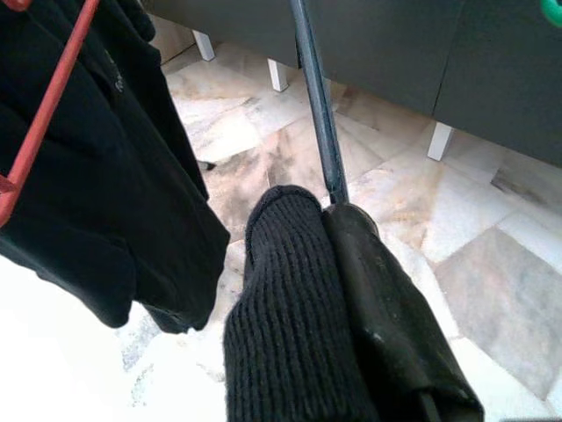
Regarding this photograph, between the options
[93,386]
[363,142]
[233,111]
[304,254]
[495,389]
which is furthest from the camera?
[233,111]

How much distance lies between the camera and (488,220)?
833 mm

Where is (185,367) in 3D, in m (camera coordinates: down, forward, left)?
(0.345, 0.744, 0.205)

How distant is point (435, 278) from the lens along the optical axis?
0.769 metres

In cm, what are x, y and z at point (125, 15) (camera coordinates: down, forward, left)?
(-24.1, 44.4, 19.9)

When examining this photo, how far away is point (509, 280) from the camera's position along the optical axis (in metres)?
0.742

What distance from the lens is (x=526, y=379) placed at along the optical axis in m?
0.628

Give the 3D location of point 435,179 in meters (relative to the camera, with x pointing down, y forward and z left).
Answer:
(-0.068, 0.923, -0.402)

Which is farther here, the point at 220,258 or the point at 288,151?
the point at 288,151

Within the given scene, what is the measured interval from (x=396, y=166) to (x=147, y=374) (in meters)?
0.796

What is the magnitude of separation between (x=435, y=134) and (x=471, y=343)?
1.663ft

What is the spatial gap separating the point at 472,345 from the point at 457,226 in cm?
27.6

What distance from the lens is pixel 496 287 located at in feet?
2.418

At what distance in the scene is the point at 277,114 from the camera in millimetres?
1194

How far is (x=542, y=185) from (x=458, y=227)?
0.806ft

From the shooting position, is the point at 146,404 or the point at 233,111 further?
the point at 233,111

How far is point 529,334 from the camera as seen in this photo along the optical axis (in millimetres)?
672

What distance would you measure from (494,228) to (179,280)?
0.713 m

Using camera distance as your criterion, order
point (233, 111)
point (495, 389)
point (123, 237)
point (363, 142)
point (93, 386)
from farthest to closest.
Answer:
1. point (233, 111)
2. point (363, 142)
3. point (93, 386)
4. point (495, 389)
5. point (123, 237)

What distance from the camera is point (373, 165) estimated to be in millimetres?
986

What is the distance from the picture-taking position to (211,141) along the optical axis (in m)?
1.169

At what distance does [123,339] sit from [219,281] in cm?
25.3
